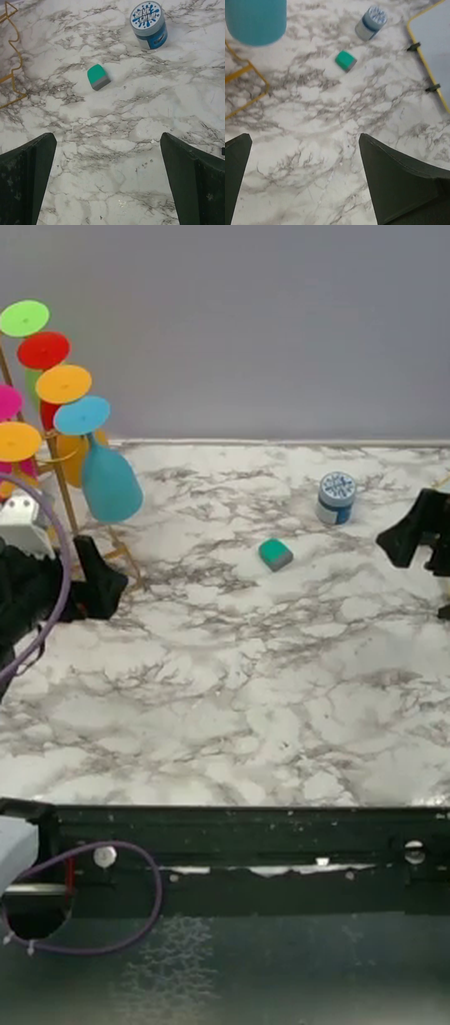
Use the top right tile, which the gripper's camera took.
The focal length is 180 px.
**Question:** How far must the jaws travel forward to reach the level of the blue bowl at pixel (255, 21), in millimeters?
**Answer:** About 141 mm.

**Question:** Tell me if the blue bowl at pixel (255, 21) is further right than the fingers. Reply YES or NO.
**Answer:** NO

